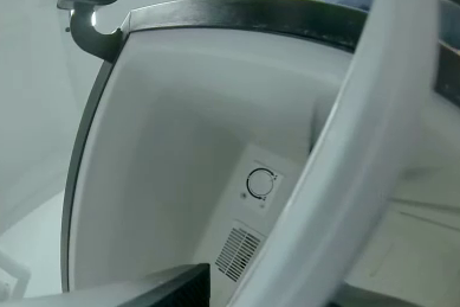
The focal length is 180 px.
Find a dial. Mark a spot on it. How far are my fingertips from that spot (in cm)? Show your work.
Where the fingertips would meet: at (218, 265), depth ≈ 10.7 cm
Dial: at (263, 185), depth ≈ 25.5 cm
Forward = object depth - fingertip depth = 25.5 - 10.7 = 14.8 cm
Right of the fingertips ≈ 5.5 cm
Down from the fingertips ≈ -4.7 cm
Total distance = √(forward² + right² + down²) = √(14.8² + 5.5² + (-4.7)²) = 16.5 cm
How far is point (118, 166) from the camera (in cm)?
11.1
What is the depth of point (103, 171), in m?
0.104
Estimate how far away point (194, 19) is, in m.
0.060
